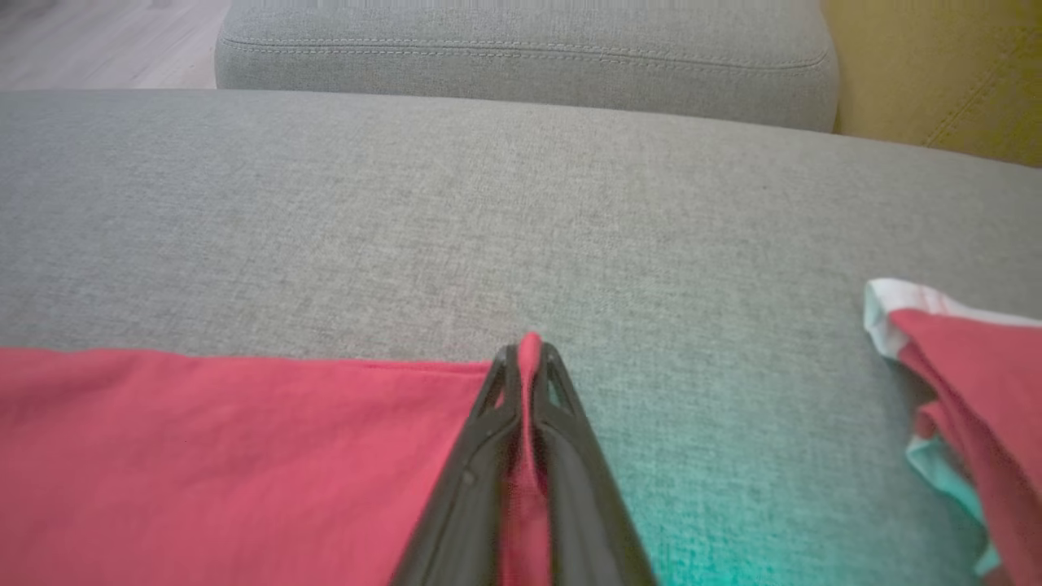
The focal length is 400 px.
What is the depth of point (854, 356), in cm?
10.7
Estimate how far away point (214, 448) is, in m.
0.09
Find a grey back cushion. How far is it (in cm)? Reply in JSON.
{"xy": [522, 50], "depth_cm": 28.5}
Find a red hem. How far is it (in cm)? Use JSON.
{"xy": [423, 367], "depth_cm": 10.5}
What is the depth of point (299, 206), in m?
0.14
